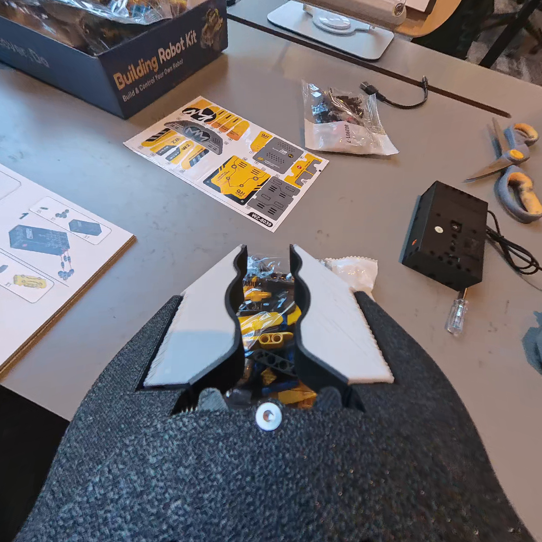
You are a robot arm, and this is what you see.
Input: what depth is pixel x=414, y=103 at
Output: ~35.7 cm.
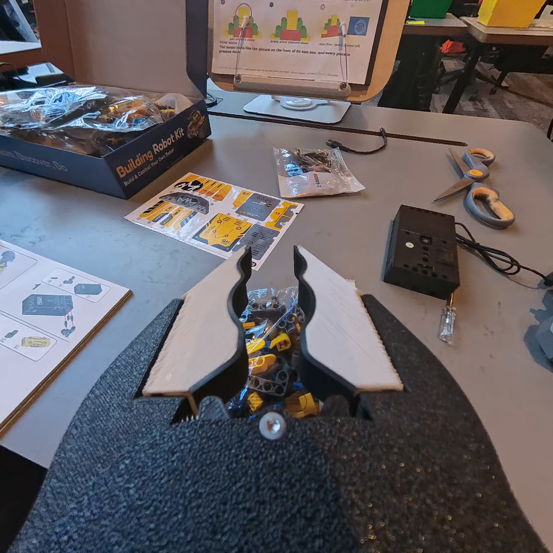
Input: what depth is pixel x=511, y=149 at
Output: ~42.8 cm.
